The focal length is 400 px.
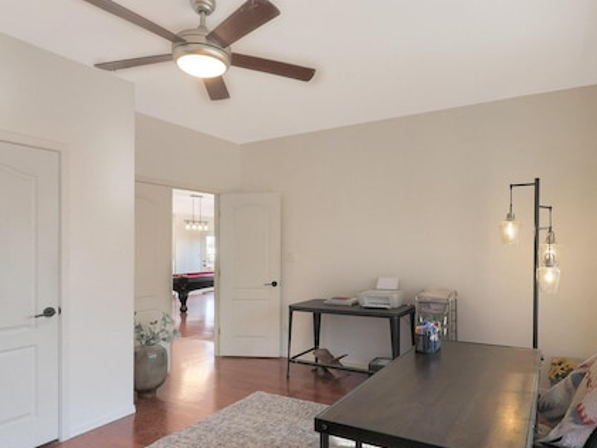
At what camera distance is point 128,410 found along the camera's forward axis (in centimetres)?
327

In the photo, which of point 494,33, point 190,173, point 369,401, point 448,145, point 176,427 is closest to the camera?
point 369,401

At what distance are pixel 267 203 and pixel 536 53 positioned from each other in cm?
314

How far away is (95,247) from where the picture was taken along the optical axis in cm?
314

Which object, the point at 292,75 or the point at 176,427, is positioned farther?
the point at 176,427

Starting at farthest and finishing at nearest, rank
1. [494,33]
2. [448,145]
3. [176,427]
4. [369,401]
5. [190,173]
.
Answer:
[190,173]
[448,145]
[176,427]
[494,33]
[369,401]

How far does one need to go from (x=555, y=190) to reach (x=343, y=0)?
2417mm

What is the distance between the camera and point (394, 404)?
4.98ft

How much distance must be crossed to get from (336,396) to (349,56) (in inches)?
112

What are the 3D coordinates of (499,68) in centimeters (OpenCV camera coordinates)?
(155, -118, 298)

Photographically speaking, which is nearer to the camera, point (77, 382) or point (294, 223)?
point (77, 382)

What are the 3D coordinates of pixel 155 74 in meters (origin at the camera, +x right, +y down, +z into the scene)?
(-1.11, -1.17, 3.34)

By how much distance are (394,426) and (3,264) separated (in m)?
2.61

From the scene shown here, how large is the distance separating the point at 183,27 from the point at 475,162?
106 inches

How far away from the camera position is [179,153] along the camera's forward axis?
457 centimetres

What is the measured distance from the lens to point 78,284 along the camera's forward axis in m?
3.02

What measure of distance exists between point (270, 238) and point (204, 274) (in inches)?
249

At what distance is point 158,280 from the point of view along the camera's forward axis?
458cm

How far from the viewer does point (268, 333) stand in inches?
189

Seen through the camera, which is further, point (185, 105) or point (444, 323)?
point (185, 105)

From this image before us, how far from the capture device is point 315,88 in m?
3.52

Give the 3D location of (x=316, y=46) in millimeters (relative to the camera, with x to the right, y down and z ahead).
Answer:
(139, -1191, 2760)

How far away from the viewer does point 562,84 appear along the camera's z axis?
10.5 feet
